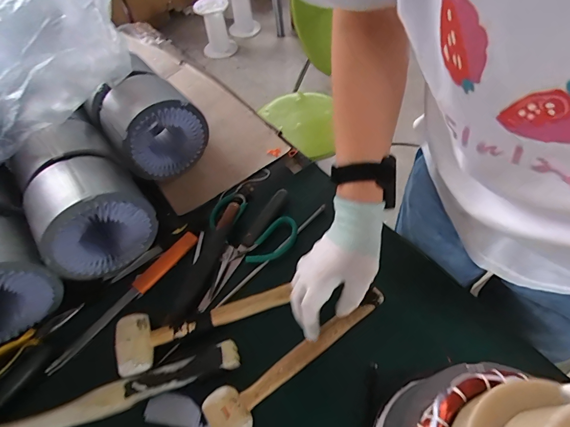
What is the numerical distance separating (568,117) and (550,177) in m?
0.055

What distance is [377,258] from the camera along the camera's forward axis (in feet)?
1.297

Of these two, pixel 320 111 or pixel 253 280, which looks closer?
pixel 253 280

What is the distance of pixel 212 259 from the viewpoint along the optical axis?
54.4 centimetres

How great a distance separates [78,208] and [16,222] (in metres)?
0.134

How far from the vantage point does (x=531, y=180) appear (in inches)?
9.61

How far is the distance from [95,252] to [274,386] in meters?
0.324

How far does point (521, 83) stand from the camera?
0.192 meters

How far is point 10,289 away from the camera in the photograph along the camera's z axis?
46.3cm

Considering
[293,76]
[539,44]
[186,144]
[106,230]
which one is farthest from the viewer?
[293,76]

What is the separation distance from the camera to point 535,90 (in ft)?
0.620

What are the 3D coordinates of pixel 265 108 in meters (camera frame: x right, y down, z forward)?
(-0.075, -0.403, 1.327)

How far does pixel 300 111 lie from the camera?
4.403 ft

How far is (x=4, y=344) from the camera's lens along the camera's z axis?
507 millimetres

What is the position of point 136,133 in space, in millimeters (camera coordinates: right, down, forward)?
(-244, -133, 570)

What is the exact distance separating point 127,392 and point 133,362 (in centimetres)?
3.4

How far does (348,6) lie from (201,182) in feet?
1.376

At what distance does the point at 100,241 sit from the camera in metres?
0.511

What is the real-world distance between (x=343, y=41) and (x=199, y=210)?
15.10 inches

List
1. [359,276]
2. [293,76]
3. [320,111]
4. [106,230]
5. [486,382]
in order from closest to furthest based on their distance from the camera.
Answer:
[486,382], [359,276], [106,230], [320,111], [293,76]

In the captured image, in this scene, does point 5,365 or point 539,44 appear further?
point 5,365

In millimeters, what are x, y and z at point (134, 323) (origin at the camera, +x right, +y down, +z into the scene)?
(-205, 149, 469)

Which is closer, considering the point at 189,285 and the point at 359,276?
the point at 359,276
